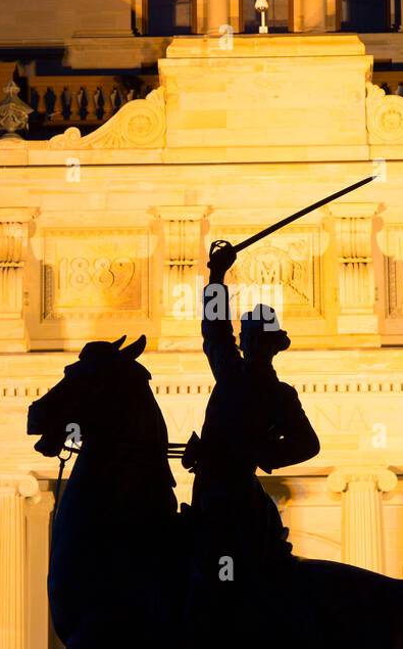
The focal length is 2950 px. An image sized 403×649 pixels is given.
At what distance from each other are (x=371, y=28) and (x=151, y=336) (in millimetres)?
10449

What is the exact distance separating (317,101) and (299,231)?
216 cm

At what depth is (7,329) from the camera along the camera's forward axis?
4397 cm

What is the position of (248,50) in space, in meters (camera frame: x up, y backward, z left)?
(4.21, -45.41, -0.72)

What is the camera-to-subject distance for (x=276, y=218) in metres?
44.4

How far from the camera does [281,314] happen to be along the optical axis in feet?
145

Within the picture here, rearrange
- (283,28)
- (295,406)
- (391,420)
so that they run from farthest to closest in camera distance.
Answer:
1. (283,28)
2. (391,420)
3. (295,406)

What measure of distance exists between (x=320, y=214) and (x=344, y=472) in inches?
165

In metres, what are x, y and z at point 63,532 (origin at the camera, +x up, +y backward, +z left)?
(-1.42, -20.09, 0.94)

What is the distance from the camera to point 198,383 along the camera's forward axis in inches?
1706

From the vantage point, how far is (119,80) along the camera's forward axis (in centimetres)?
4827

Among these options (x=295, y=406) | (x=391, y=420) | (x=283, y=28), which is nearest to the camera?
(x=295, y=406)

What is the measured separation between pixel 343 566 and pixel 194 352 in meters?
23.2

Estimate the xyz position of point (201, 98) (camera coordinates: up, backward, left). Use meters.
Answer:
(3.49, -45.60, 0.00)

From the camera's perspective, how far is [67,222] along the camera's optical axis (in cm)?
4482

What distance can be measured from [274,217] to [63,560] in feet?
82.4

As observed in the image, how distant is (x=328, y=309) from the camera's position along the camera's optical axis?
146 ft

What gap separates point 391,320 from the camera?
44.7 metres

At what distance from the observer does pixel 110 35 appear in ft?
171

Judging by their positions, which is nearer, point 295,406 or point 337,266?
point 295,406

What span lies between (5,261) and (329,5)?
1027 centimetres

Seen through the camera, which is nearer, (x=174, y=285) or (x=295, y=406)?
(x=295, y=406)
